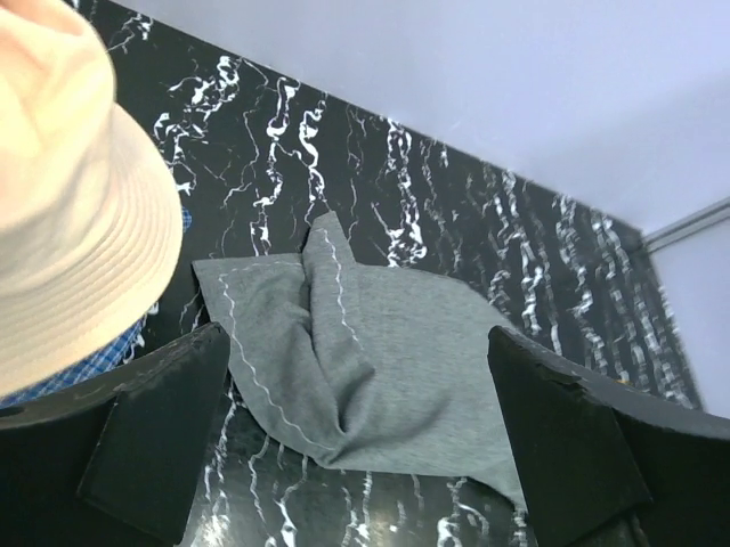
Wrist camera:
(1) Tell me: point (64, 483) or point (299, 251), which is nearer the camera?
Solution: Point (64, 483).
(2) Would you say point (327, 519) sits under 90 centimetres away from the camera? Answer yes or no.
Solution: Yes.
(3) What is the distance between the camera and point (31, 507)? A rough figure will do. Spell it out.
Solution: Six centimetres.
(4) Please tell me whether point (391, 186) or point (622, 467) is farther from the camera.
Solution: Point (391, 186).
